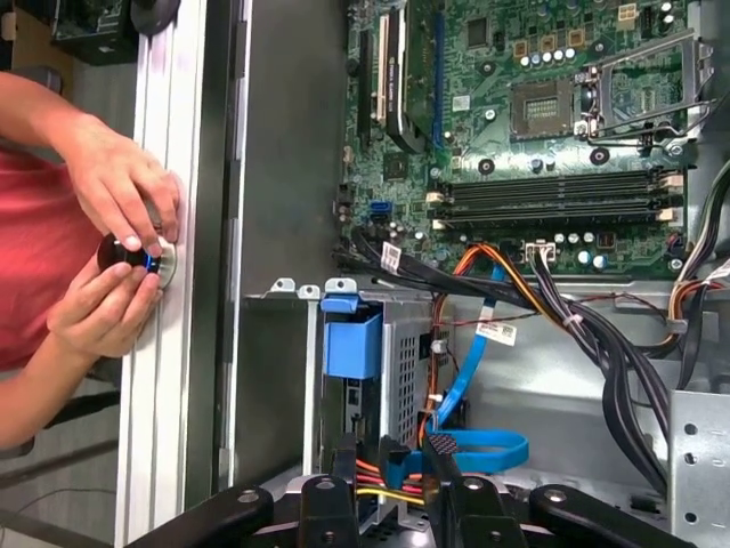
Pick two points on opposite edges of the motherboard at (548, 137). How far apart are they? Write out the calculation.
True span ≈ 24.8 cm
Opposite edges: (346, 133), (692, 140)
Span in pixels = sqrt((692 - 346)^2 + (140 - 133)^2) = 346 px
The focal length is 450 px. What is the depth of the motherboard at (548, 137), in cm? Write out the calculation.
Distance from the camera = focal length * true span / span in pixels = 450 * 24.8 / 346 = 32.3 cm
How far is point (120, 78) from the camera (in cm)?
178.4
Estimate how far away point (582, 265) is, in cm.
30.3
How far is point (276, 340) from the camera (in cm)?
30.2
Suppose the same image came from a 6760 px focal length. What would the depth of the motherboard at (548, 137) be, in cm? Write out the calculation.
Distance from the camera = focal length * true span / span in pixels = 6760 * 24.8 / 346 = 484.5 cm
